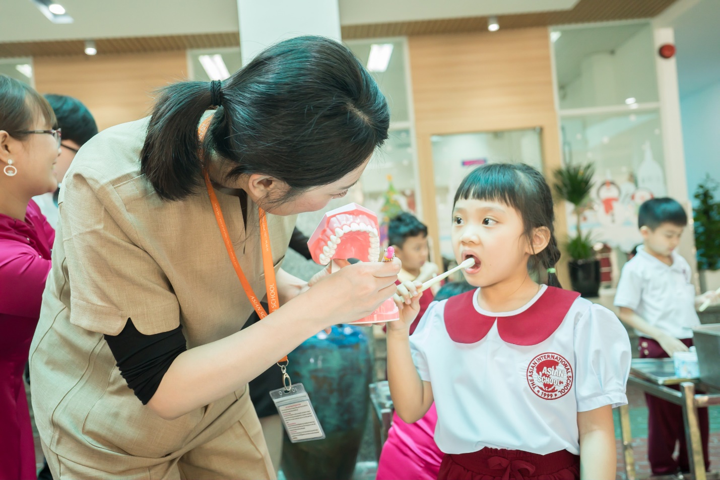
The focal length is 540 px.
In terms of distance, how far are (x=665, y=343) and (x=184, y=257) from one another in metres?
2.67

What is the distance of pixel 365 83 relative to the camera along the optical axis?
1014mm

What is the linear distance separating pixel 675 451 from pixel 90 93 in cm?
659

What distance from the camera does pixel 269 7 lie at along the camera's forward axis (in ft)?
10.7

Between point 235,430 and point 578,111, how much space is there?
6.28 meters

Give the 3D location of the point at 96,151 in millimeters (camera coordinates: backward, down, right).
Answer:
(-980, -160, -478)

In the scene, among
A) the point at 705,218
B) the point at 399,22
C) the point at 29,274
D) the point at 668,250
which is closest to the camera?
the point at 29,274

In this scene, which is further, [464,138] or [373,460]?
[464,138]

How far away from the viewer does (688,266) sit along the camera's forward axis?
319 cm

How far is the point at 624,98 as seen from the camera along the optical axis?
6539 mm

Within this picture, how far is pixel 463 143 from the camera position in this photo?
6.41 metres

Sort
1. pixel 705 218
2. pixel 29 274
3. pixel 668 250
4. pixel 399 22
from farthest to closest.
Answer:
pixel 705 218, pixel 399 22, pixel 668 250, pixel 29 274

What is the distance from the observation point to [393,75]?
6.50 metres

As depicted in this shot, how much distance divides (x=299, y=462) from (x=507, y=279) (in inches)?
60.4

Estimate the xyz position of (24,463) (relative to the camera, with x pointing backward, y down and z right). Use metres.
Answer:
(-1.41, 0.59, -0.88)

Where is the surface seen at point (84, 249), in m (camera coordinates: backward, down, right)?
(-0.94, 0.02, -0.48)

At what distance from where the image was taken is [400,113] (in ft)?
21.2

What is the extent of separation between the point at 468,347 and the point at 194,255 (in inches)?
29.1

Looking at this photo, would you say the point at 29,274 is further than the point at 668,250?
No

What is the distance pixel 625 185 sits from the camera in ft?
21.2

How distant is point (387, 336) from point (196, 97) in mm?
735

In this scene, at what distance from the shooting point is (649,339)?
3084 mm

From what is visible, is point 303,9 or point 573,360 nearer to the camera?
point 573,360
